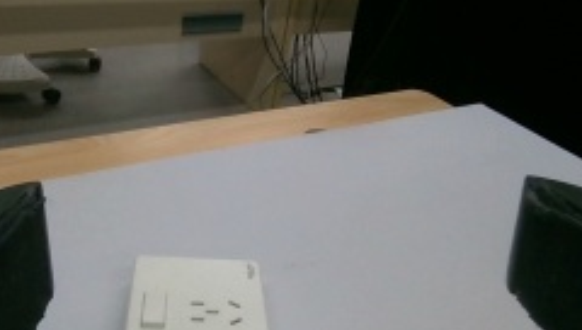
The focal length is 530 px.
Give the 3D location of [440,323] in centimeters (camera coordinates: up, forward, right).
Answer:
(-11.2, 38.5, 10.3)

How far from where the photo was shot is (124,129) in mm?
1756

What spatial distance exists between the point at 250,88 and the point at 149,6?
58.2 centimetres

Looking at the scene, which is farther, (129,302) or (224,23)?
(224,23)

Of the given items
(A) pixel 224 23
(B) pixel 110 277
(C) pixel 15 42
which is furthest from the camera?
(A) pixel 224 23

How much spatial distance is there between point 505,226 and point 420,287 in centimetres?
13.8

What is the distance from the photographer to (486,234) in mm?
490

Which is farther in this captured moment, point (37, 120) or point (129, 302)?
point (37, 120)

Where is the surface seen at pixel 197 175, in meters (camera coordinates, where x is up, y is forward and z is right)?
(-0.010, 0.484, -0.088)

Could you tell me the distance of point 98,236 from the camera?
390 millimetres

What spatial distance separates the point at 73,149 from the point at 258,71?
56.82 inches

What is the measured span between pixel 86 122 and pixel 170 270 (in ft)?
5.120

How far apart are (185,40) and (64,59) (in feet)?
2.457

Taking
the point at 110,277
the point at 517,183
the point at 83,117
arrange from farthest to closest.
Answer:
the point at 83,117 → the point at 517,183 → the point at 110,277

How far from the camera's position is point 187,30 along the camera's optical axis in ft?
5.283

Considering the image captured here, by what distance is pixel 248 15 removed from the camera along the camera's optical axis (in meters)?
1.696

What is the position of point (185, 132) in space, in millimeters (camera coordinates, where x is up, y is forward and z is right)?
(37, 584, -120)

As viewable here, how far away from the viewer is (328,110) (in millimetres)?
695

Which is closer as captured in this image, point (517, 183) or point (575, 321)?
point (575, 321)

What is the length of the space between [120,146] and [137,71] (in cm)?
174.1

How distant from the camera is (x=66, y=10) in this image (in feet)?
4.522

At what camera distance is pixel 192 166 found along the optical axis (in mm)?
496

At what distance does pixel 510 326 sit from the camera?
39.8cm
